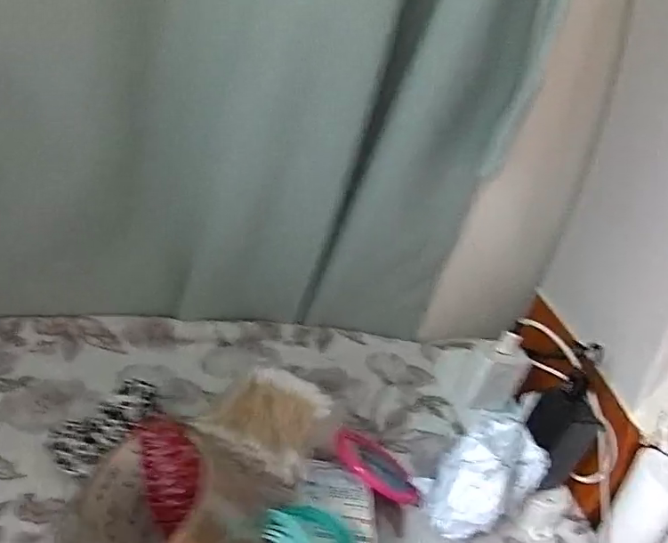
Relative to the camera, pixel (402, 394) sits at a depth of 0.454 m.
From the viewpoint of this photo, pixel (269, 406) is 0.328 m away.
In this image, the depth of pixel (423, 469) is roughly 0.379 m.
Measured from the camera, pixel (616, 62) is 0.407 m away.
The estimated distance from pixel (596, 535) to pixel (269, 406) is 0.283 m.
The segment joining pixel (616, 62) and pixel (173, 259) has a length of 0.415 m.
